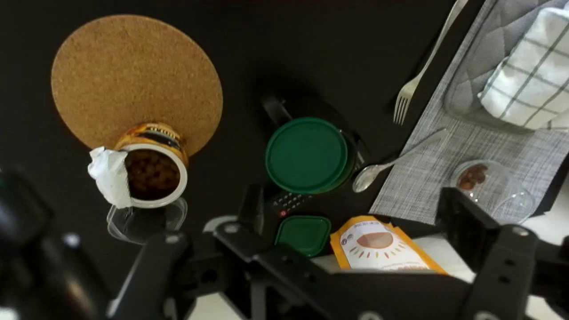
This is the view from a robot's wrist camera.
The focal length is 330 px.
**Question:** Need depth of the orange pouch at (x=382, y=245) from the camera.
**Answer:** Looks like 20.0 inches.

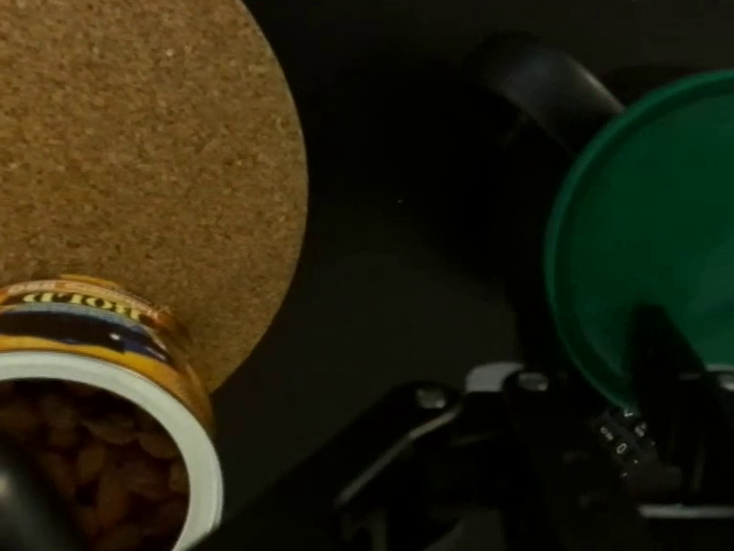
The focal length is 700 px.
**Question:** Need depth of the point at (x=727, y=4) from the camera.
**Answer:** Looks like 10.4 inches.

